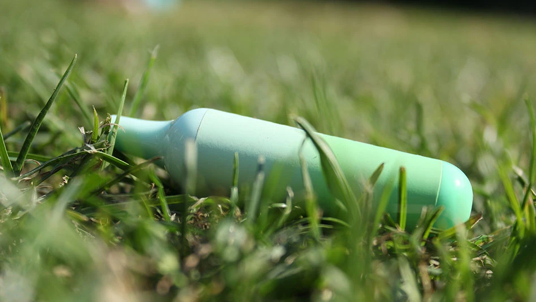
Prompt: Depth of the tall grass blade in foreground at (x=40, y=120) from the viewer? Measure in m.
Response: 0.188 metres.

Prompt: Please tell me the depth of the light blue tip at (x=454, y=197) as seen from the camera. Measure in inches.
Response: 7.3 inches.

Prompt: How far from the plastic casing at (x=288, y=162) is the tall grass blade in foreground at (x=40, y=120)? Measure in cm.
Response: 6.6 centimetres.

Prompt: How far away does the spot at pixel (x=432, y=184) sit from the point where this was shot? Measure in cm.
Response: 18.5 centimetres.

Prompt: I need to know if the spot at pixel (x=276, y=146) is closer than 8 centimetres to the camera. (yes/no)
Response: No.

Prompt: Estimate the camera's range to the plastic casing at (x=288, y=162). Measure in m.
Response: 0.186 metres.

